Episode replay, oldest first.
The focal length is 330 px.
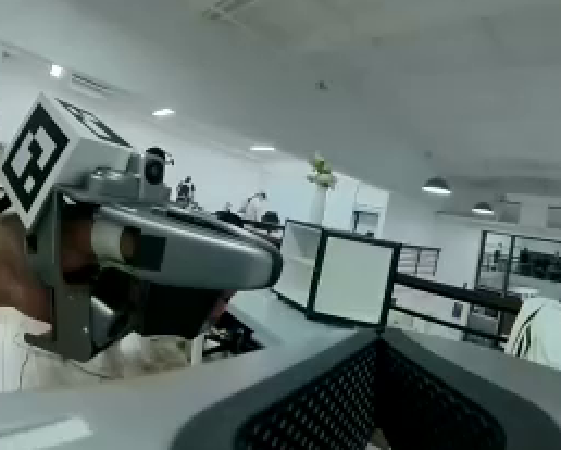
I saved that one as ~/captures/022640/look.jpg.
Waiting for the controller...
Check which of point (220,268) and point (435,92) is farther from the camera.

Point (435,92)

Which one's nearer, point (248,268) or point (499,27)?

Point (248,268)

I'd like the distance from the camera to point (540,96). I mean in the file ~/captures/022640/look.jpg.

3.35 m

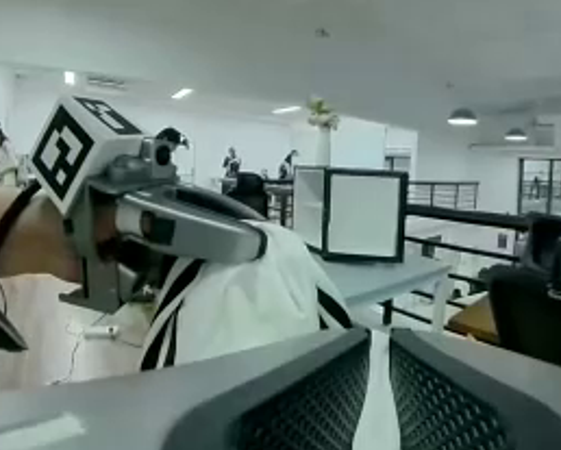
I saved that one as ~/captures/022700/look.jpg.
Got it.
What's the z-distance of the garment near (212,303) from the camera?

0.23 m

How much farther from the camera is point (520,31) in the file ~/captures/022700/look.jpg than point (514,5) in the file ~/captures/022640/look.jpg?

1.29 m

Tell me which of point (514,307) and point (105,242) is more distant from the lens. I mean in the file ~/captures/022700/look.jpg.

Point (514,307)

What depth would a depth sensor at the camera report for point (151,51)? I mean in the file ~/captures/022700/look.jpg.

4.64 m

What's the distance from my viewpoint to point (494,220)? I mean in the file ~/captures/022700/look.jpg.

1.56 m

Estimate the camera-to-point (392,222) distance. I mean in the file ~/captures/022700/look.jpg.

1.55 m

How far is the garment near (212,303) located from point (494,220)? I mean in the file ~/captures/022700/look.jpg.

1.80 m

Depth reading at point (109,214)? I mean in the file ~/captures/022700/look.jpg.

0.25 m

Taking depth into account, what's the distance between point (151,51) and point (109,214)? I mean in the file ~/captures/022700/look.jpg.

5.41 m

